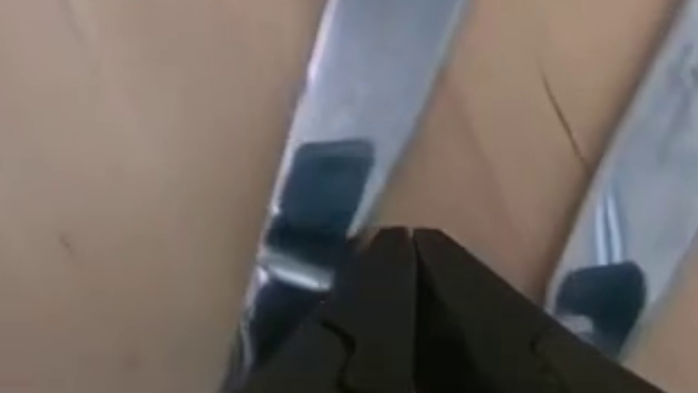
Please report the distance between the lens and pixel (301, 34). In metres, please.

0.106 m.

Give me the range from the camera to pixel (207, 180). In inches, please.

4.1 in.

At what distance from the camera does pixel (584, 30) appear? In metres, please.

0.109 m.

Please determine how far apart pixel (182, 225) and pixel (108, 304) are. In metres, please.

0.015 m.

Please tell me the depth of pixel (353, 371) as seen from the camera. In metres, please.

0.065 m.

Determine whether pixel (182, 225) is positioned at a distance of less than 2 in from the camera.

No.

